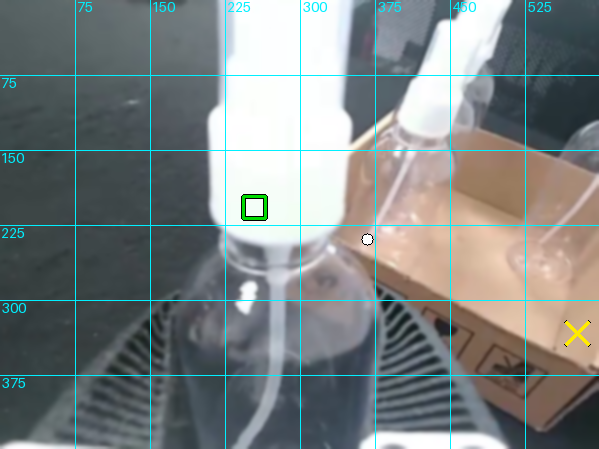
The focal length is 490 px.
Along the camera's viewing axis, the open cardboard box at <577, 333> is 0.238 m out.
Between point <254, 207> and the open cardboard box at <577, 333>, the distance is 0.216 m.
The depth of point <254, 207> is 0.082 m.
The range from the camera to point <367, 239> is 0.271 m.
